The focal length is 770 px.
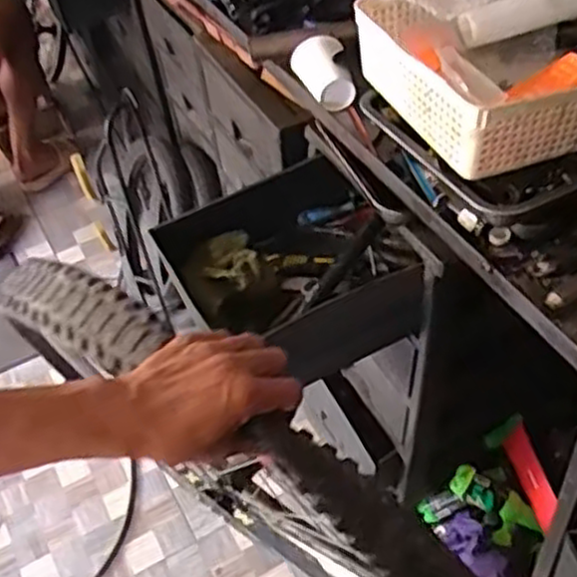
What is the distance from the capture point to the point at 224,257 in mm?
1138

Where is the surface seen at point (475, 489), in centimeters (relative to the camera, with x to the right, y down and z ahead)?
(32.9, 35.3, 132.2)

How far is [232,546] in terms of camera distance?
1507 mm

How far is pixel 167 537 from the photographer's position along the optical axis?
1536 millimetres

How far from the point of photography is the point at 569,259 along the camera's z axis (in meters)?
0.78

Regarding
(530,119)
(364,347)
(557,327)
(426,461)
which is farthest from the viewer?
(426,461)

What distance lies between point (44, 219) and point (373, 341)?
5.018 ft

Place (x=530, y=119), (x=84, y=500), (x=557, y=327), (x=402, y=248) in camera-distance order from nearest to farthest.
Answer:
(x=530, y=119) → (x=557, y=327) → (x=402, y=248) → (x=84, y=500)

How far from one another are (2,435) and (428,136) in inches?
18.42

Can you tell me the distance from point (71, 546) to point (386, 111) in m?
1.14

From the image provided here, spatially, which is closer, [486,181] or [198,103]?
[486,181]

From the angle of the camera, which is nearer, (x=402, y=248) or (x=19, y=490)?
(x=402, y=248)

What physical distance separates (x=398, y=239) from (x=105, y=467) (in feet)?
2.88

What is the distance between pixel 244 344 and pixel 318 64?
1.921ft

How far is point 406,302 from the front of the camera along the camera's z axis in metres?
1.01

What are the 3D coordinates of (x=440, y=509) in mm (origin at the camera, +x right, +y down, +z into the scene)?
(284, 412, 1405)

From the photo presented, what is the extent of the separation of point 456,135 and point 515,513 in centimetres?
86.8

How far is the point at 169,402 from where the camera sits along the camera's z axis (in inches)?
20.65

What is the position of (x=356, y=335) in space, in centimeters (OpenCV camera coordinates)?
(9.2, 6.3, 102.8)

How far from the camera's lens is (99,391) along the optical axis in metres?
0.52

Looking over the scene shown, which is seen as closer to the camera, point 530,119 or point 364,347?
point 530,119

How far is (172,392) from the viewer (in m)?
0.53

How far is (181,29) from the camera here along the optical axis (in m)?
1.52
